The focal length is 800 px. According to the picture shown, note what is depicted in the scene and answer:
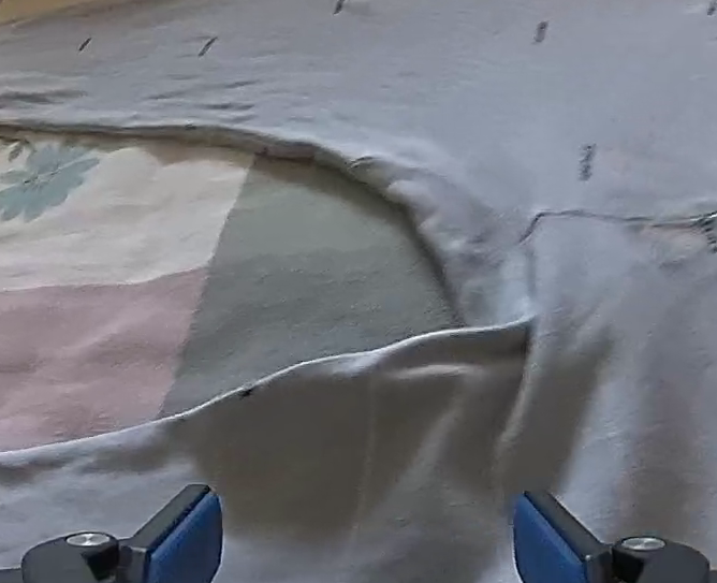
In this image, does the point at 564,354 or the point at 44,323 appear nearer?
the point at 564,354

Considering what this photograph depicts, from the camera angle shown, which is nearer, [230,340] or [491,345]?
[491,345]

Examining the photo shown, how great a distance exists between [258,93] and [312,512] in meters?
0.238

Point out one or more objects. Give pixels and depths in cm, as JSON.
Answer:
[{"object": "grey trousers", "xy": [668, 271], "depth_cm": 24.0}]

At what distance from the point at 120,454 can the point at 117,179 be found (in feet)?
0.557

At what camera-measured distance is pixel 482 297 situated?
255 millimetres

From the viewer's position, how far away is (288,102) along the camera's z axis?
0.378 meters

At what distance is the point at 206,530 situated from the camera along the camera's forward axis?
122mm

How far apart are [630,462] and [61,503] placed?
18.6 cm

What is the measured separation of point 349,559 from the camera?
8.42 inches

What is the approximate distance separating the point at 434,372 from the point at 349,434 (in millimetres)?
32

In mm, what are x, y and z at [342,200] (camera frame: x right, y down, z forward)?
(-6, -36, 318)

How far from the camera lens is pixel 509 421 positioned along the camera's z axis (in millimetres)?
227

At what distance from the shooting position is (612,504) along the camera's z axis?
0.203m

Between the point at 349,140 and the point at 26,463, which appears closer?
the point at 26,463

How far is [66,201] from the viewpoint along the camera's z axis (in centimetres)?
38.8

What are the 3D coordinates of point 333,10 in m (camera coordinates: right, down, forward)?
(-0.015, -0.157, 0.428)

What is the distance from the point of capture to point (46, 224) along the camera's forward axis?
0.379 metres
